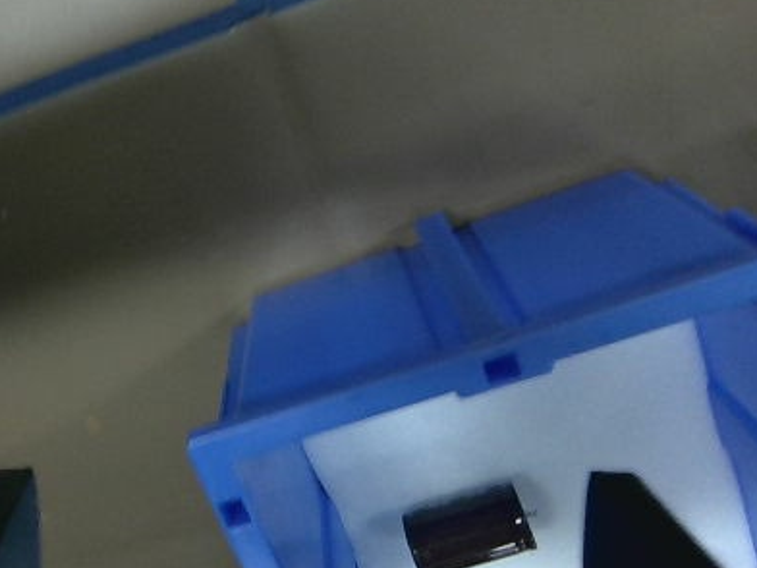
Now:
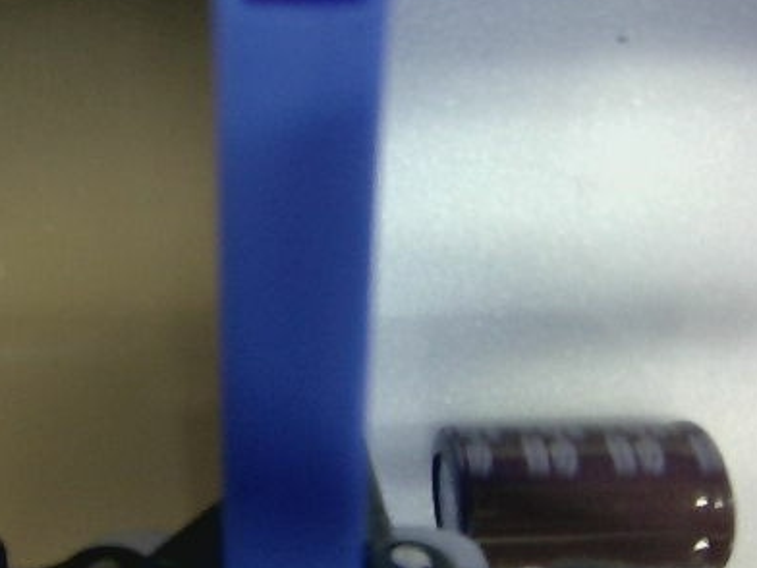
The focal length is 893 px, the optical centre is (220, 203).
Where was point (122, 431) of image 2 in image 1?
out of view
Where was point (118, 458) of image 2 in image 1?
out of view
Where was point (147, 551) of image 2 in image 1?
on the gripper
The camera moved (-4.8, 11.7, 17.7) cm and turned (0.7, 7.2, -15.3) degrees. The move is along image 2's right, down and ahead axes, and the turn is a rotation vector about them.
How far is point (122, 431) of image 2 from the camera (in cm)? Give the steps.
Match in image 1: out of view, so can't triangulate
Depth by eye: about 27.3 cm
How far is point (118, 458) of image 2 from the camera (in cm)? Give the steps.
Match in image 1: out of view, so can't triangulate
Depth by eye: about 27.5 cm
